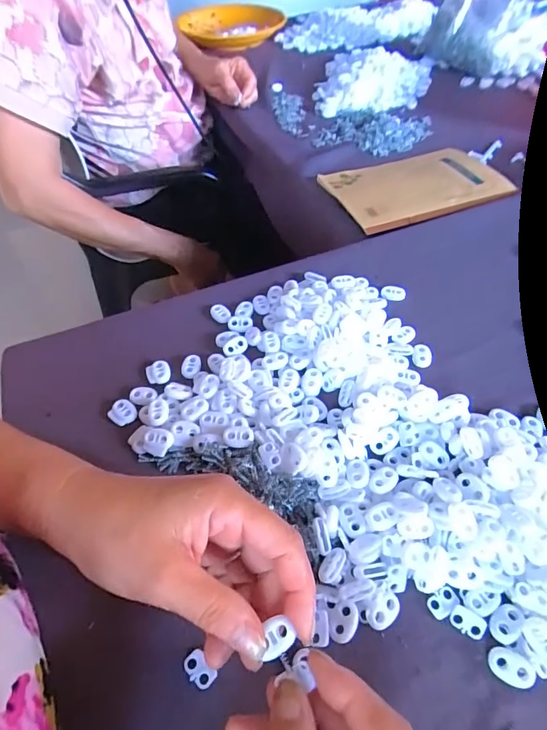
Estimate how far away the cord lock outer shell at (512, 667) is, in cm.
23.1
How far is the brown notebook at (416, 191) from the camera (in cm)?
54.9
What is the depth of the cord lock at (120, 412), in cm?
33.7
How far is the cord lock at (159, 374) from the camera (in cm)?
35.8
